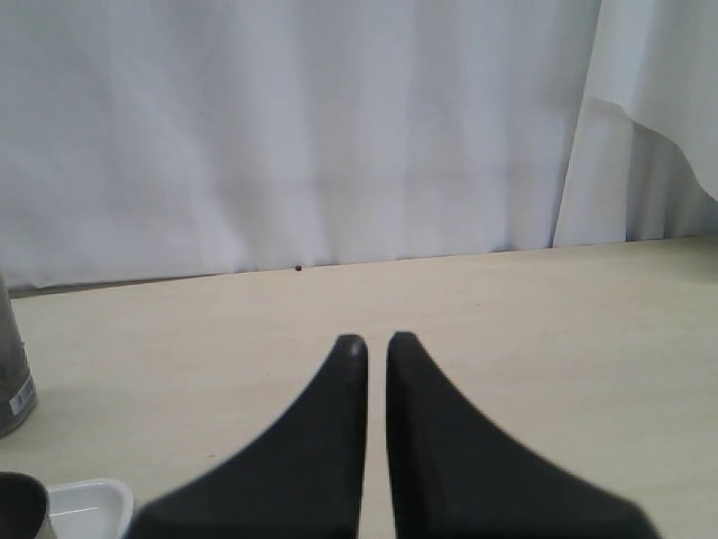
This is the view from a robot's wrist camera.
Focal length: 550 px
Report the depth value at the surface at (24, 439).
46.9 cm
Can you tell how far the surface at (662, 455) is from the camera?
44.6 cm
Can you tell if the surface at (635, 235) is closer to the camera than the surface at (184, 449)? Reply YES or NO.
NO
